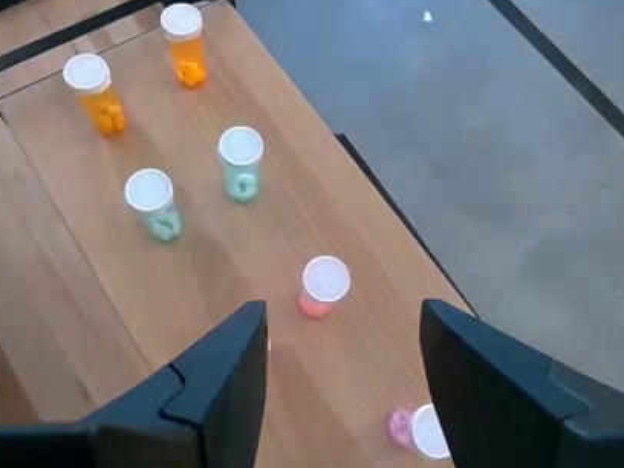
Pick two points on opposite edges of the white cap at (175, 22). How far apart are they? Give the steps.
Actual size ≈ 2.5 cm
Edge pixels: (161, 22), (201, 22)
Size in pixels = 201 - 161 = 40 px
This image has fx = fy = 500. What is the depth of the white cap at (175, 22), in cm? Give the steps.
Distance from the camera = focal length · actual size / size in pixels = 500 · 2.5 / 40 = 31.2 cm
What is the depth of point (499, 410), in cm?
7.4
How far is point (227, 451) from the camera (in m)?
0.068
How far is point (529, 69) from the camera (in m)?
1.668
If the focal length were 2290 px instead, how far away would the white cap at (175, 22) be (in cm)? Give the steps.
Distance from the camera = focal length · actual size / size in pixels = 2290 · 2.5 / 40 = 143.1 cm
